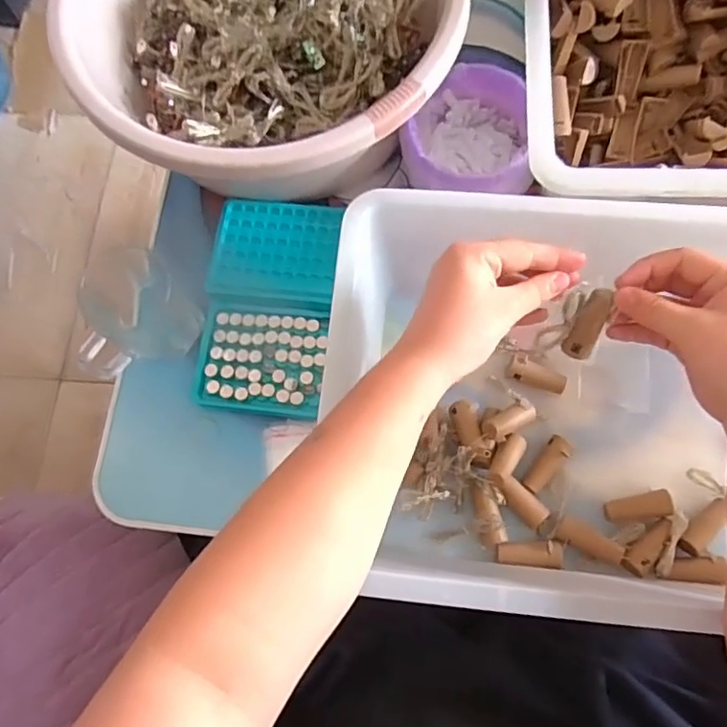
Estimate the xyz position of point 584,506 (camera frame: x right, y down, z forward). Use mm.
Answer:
(182, 118, 450)

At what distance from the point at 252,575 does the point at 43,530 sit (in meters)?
0.382

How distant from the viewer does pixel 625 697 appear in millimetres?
367

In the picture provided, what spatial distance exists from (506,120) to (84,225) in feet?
3.218

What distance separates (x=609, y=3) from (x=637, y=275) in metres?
0.237

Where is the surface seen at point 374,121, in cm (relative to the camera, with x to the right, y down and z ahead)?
(0.9, -17.7, 43.6)

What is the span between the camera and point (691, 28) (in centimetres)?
47.2

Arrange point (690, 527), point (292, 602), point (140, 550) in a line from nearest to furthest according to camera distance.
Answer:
point (292, 602) < point (690, 527) < point (140, 550)

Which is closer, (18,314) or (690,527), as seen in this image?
(690,527)

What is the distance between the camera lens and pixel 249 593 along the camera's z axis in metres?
0.285

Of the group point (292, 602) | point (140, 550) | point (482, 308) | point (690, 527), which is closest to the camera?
point (292, 602)

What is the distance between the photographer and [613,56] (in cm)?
48.0

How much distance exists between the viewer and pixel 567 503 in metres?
0.444

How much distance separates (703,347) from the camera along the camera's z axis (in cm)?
33.0

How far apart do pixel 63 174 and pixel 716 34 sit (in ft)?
3.947

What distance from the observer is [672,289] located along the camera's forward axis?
383mm

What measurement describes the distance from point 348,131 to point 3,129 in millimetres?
1175

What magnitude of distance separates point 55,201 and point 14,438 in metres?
0.488

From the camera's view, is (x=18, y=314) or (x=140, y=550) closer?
(x=140, y=550)

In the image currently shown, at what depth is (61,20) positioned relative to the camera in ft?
1.598

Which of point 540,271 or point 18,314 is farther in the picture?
point 18,314

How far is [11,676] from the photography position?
52.4 centimetres

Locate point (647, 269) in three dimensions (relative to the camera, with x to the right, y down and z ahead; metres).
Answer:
(0.185, -0.060, 0.366)
